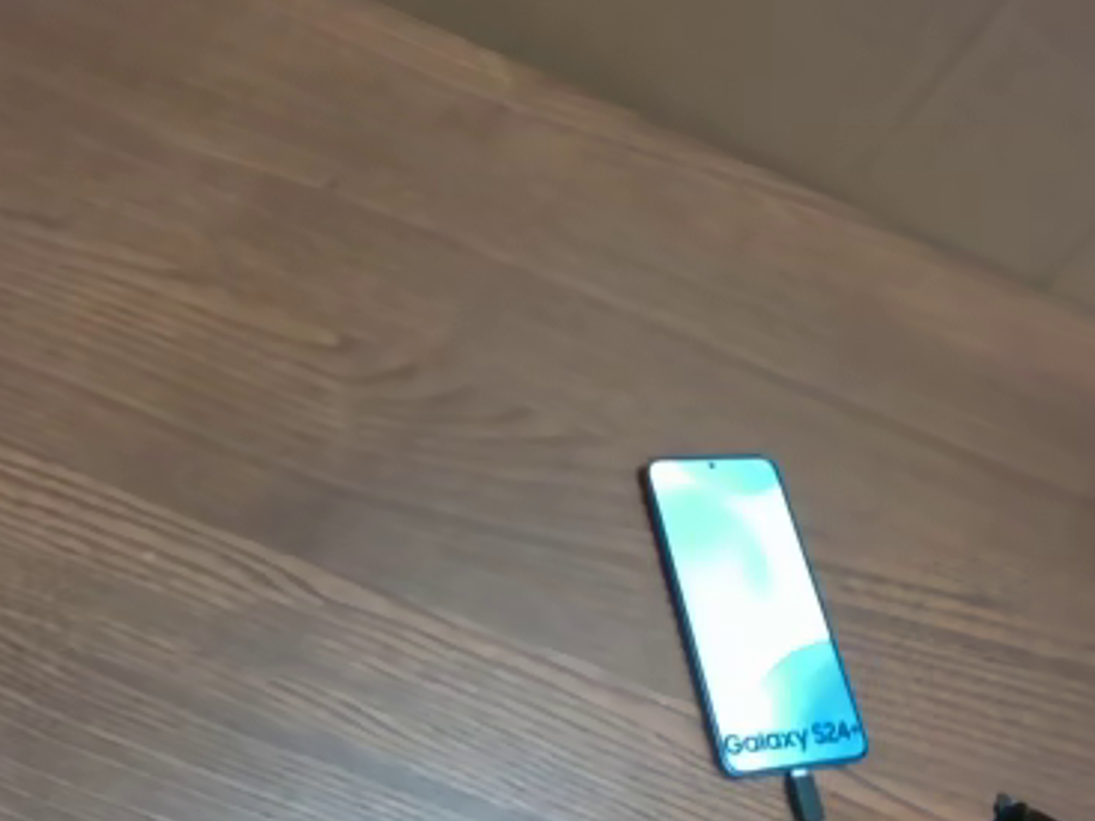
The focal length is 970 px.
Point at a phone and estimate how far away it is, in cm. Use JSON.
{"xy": [756, 616], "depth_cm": 45.7}
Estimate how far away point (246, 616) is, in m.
0.406
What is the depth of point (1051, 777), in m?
0.468
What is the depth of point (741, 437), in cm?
51.6
